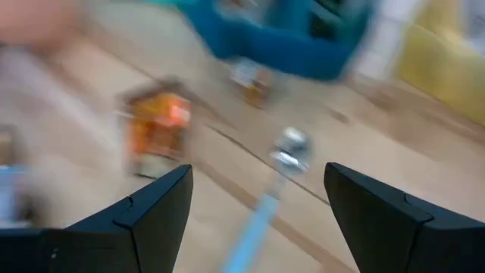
If this shot were printed on clear film and looked at from the front, would the packet at pixel (x=155, y=129) appear on the right or left of the spoon at pixel (x=272, y=190)? -> Left.
Counting the packet at pixel (x=155, y=129) and the spoon at pixel (x=272, y=190), how many lie further right in the image than the spoon at pixel (x=272, y=190): none or one? -> None.
